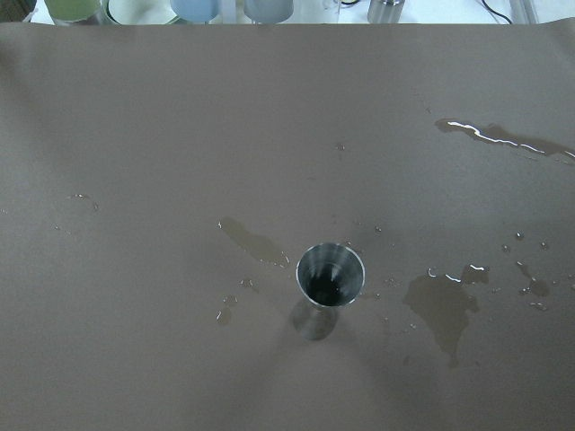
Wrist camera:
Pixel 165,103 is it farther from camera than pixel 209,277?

Yes

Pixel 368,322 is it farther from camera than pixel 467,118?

No

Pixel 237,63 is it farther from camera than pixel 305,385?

Yes

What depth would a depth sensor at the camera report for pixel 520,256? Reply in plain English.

The camera is 432 mm from pixel 520,256.

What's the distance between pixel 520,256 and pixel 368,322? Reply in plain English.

Approximately 180 mm.

